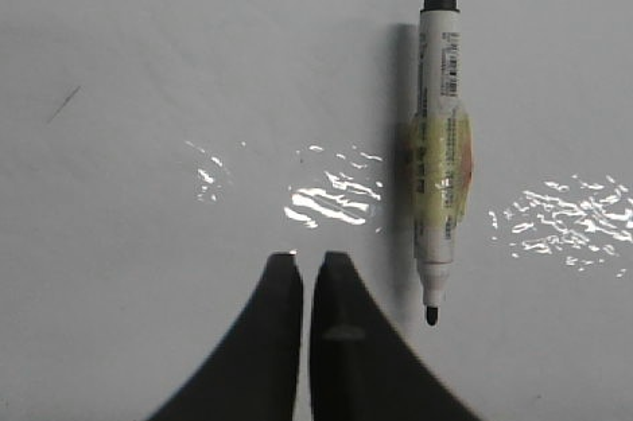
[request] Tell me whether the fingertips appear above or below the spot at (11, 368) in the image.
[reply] above
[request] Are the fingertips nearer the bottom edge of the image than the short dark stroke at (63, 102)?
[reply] yes
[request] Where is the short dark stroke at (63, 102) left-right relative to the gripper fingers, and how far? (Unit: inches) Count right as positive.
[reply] -4
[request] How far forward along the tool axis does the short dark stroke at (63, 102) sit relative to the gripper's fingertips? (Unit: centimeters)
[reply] 14
